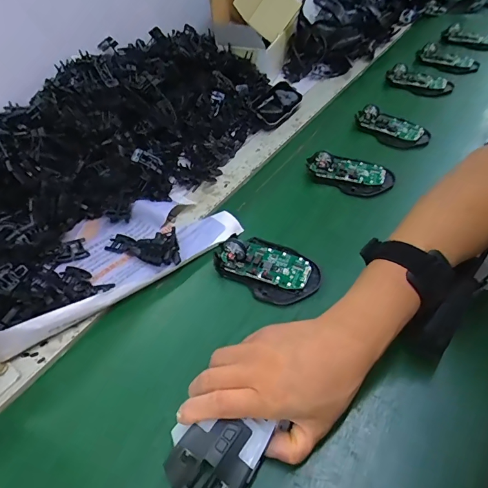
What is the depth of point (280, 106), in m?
0.61
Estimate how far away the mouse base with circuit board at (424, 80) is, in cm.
73.1
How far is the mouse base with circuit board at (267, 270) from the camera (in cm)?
41.1
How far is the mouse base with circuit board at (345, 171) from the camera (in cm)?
52.1
